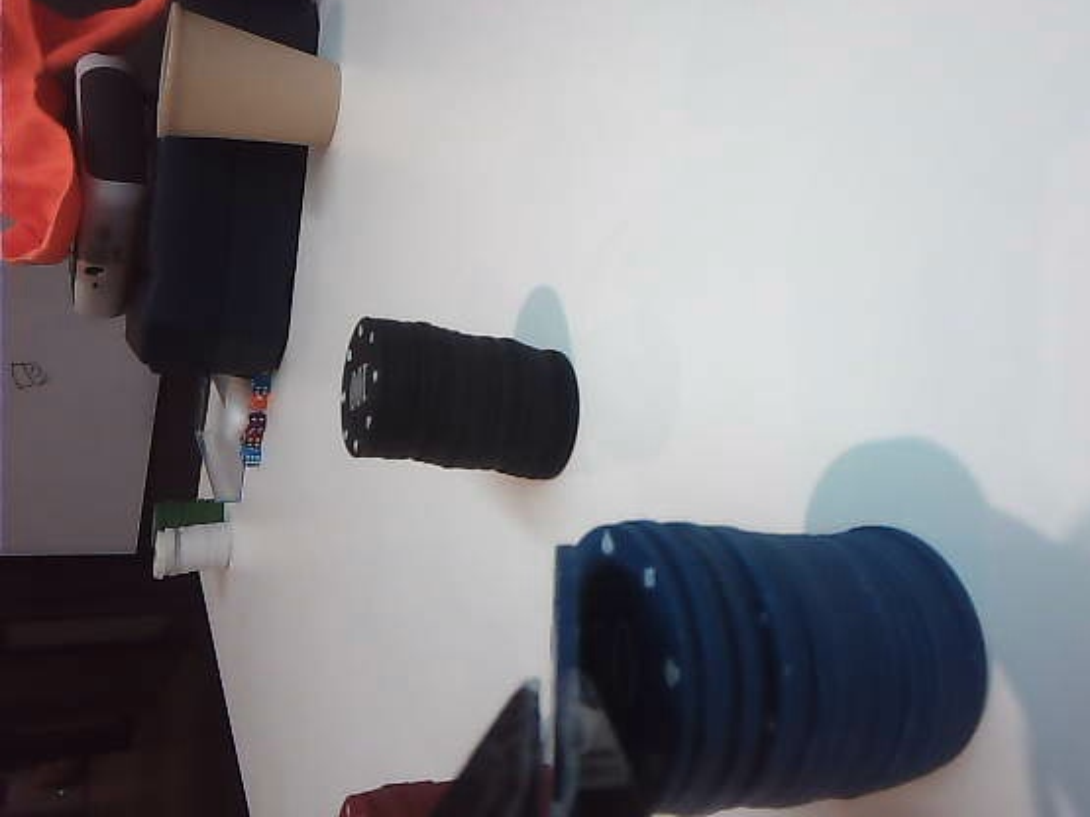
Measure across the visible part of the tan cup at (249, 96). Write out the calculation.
Physical size ≈ 6.0 cm
Opposite edges: (245, 139), (255, 35)
Apparent size = √((255 − 245)² + (139 − 35)²) = 104 px
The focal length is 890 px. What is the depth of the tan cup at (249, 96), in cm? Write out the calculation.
Distance from the camera = focal length × physical size ÷ apparent size = 890 × 6.0 ÷ 104 = 51.3 cm
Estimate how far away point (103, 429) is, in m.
2.129
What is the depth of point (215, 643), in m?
0.756
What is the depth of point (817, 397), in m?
0.170
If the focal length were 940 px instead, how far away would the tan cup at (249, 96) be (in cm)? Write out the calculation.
Distance from the camera = focal length × physical size ÷ apparent size = 940 × 6.0 ÷ 104 = 54.2 cm
